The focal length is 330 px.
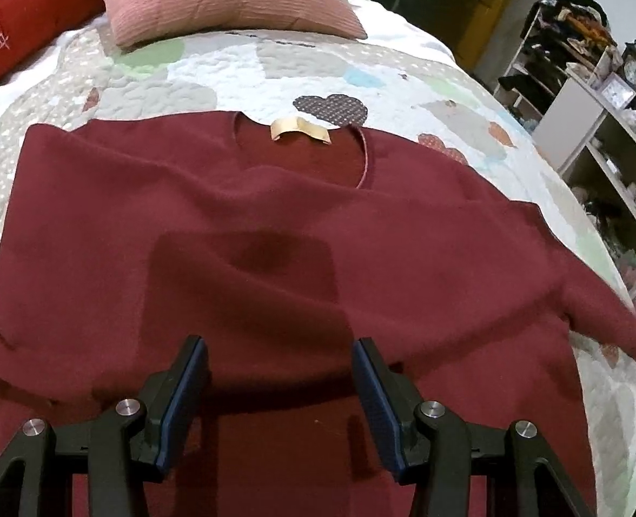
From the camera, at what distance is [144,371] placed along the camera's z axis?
115 mm

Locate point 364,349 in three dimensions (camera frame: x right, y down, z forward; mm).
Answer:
(16, 30, 108)

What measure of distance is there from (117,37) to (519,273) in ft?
1.385

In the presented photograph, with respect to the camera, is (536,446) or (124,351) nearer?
(536,446)

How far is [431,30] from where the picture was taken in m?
2.318

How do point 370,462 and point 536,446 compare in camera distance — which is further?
point 370,462

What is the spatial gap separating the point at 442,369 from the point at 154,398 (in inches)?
5.55

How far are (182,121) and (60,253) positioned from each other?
14.2 centimetres

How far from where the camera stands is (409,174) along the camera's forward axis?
0.840ft

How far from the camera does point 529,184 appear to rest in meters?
0.345

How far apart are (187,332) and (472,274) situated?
16.4 cm

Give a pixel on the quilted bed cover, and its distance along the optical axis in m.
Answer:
[228,69], 0.304 m

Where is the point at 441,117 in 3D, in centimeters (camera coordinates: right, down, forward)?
(15.4, -16.9, 36.0)

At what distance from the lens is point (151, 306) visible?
13.1 centimetres

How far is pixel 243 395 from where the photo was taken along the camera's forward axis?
127 mm

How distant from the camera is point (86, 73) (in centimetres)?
23.5

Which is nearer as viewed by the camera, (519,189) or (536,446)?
(536,446)

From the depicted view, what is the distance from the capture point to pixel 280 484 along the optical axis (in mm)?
112
